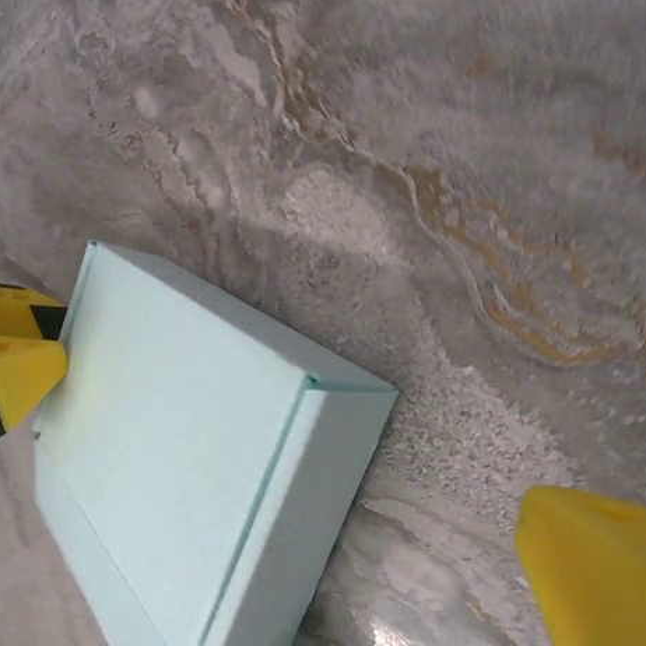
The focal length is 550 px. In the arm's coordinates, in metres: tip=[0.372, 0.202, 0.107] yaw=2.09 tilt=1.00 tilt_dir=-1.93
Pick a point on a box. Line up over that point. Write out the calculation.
Box: pixel (206, 443)
Spot straight below the gripper: (476, 489)
Gap right in the image ~ -0.065 m
Gap up in the image ~ 0.015 m
Image right, in the arm's axes = (cos(yaw), sin(yaw)) = (cos(2.09), sin(2.09)) = (-0.496, 0.868)
Image up, in the arm's axes = (-sin(yaw), cos(yaw)) = (-0.868, -0.496)
Move = gap right * image right + gap up * image up = -0.065 * (-0.496, 0.868) + 0.015 * (-0.868, -0.496) = (0.019, -0.064) m
New position = tip + move = (0.372, 0.202) + (0.019, -0.064) = (0.391, 0.138) m
Distance to move = sqrt(0.019**2 + (-0.064)**2) = 0.067 m
Lined up before the move (within 0.02 m)? 0.067 >= 0.02, so no
